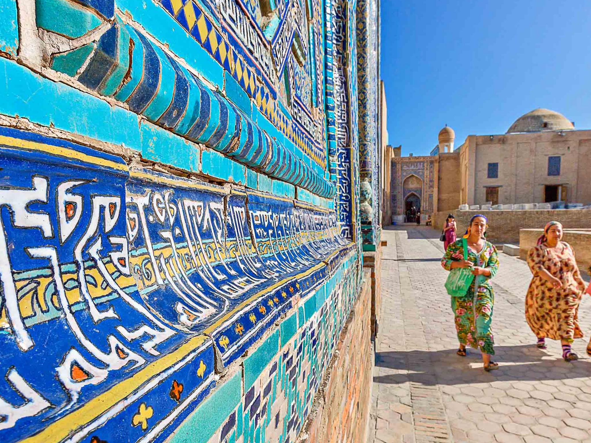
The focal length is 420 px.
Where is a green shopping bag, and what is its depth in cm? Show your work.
Position in the image: (460, 277)
Endpoints: (455, 297), (466, 239)
Apparent size = sqrt((466 - 455)^2 + (297 - 239)^2) = 59 px
Physical size ≈ 64.0 cm
Distance from the camera = focal length * physical size / apparent size = 420 * 64.0 / 59 = 455.6 cm
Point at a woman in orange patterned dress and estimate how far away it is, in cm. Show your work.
Position in the image: (553, 292)
Endpoints: (551, 221), (564, 359)
Apparent size = sqrt((564 - 551)^2 + (359 - 221)^2) = 139 px
Physical size ≈ 162.4 cm
Distance from the camera = focal length * physical size / apparent size = 420 * 162.4 / 139 = 490.7 cm
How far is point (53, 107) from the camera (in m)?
1.213
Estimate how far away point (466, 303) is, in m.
4.645
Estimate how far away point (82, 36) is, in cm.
122.3
